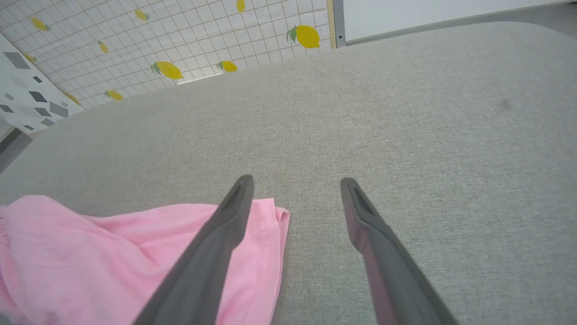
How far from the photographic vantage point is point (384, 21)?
2.802 ft

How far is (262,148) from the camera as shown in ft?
0.787

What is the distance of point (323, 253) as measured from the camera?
0.554ft

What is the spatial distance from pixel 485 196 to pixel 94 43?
1.168 m

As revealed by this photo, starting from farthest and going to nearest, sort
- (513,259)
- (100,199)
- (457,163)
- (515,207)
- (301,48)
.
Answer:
(301,48)
(100,199)
(457,163)
(515,207)
(513,259)

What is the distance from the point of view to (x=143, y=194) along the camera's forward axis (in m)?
0.237

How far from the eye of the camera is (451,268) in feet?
0.471

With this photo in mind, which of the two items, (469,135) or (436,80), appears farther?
(436,80)

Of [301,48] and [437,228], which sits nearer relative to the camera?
[437,228]

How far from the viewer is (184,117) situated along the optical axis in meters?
0.318

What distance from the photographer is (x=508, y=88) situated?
22.8 cm

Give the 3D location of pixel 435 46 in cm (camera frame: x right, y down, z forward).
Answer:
(20.8, -16.1, 30.4)

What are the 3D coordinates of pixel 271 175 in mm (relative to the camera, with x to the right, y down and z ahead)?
(-16, 14, 215)

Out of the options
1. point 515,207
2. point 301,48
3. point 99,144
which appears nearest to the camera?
point 515,207

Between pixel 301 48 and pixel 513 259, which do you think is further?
pixel 301 48

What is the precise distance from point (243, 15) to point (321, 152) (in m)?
0.704

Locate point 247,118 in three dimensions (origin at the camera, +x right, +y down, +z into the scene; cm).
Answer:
(-5.0, -5.4, 27.9)

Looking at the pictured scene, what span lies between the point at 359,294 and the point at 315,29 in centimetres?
79.5

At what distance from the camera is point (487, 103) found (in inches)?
8.68

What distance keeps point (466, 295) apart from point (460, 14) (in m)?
1.097

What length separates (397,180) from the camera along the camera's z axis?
18.8 centimetres

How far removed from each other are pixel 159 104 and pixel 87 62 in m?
0.812

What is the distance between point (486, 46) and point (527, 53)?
45 mm
